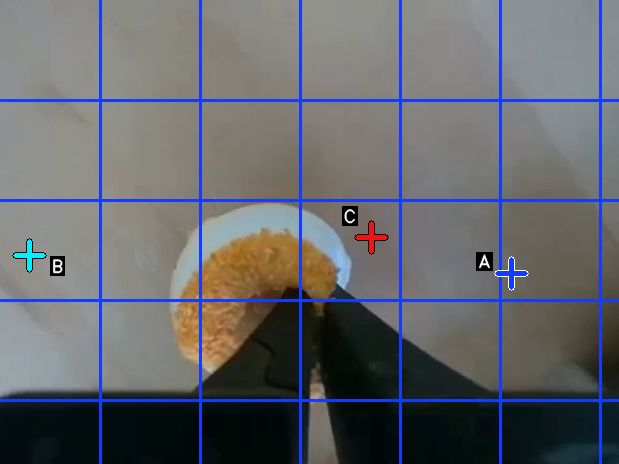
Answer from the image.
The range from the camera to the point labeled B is 0.133 m.
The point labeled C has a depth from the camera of 0.125 m.
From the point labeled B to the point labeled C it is 0.111 m.
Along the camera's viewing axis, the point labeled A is 0.126 m out.
